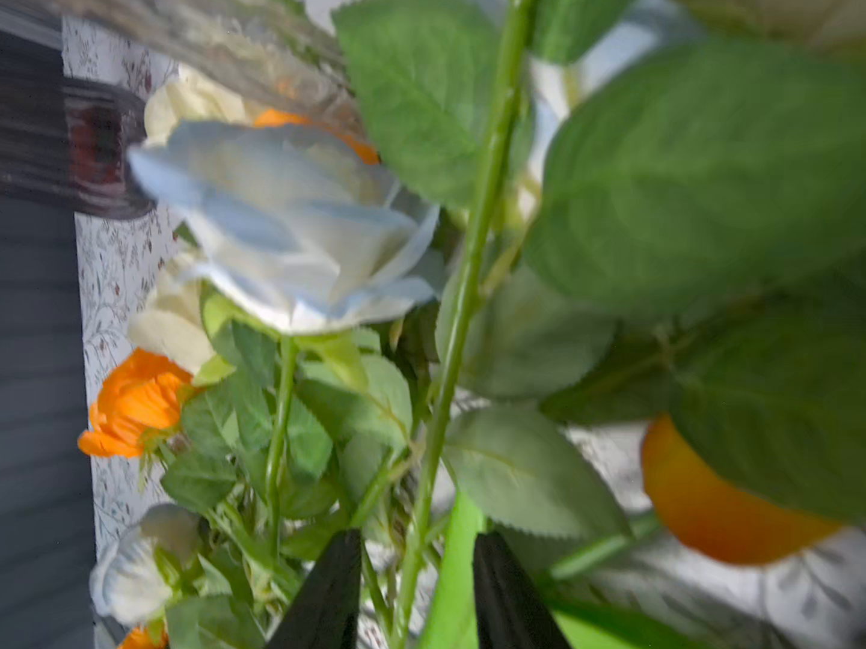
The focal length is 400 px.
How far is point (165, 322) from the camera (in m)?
0.22
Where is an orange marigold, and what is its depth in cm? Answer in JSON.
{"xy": [139, 402], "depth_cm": 26.7}
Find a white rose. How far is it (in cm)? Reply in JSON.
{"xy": [307, 225], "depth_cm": 8.5}
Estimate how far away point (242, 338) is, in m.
0.17
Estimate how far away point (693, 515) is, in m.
0.09
